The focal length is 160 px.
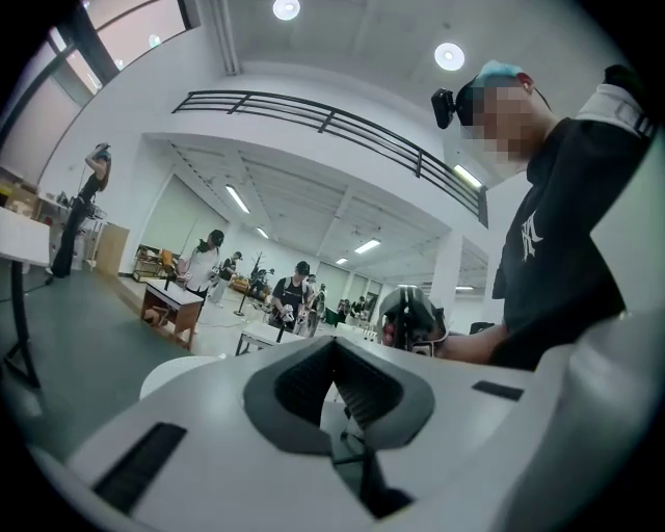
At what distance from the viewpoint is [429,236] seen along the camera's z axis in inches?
110.01

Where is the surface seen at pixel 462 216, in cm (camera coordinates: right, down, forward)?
(195.0, -73.6, 193.6)

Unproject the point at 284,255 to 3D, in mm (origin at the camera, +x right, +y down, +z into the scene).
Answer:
(-1689, -335, 5131)

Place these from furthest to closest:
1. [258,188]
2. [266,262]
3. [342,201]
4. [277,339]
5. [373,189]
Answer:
[266,262] → [258,188] → [342,201] → [373,189] → [277,339]

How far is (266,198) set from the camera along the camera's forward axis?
134.94 inches

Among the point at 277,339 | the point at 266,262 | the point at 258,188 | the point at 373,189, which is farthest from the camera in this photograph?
the point at 266,262

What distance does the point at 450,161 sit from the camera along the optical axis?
3670 mm

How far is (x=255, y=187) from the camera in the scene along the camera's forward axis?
2.992 metres

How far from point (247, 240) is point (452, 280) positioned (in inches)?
219.11

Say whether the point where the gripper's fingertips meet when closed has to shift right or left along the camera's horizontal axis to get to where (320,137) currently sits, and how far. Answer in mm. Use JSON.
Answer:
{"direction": "left", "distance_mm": 181}

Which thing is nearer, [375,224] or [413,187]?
[413,187]

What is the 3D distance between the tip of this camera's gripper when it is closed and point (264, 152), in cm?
226.8

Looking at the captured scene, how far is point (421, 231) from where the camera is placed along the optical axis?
2730mm

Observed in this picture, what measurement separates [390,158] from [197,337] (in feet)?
13.115

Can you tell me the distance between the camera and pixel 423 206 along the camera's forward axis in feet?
5.867

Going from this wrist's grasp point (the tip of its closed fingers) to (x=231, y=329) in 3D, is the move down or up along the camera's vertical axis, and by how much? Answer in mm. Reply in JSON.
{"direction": "down", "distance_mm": 1227}

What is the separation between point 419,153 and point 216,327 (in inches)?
187.11

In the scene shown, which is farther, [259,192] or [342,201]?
[259,192]

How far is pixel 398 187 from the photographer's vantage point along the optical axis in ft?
5.728

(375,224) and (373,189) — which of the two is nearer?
(373,189)

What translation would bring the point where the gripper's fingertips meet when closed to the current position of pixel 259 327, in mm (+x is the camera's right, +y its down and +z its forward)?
(-804, 614, 1396)

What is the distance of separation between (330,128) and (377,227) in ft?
6.560

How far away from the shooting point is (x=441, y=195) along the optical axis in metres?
1.884

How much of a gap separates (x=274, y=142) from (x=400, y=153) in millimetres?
1849

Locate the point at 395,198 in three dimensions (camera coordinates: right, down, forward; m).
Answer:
(0.753, -0.817, 1.783)

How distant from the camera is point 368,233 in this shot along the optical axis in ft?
11.710

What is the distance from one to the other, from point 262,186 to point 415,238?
3.383 metres
